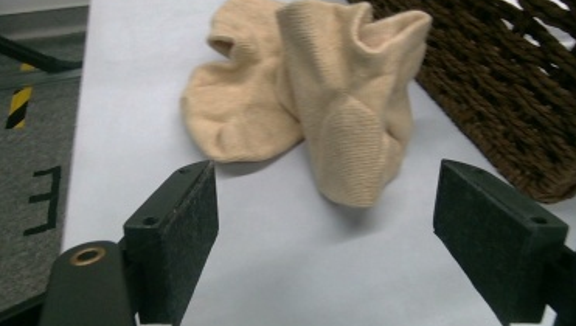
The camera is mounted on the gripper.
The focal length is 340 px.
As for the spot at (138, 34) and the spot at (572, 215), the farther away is the spot at (138, 34).
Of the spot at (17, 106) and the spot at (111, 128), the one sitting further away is the spot at (17, 106).
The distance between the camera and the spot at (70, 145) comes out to 38.8 inches.
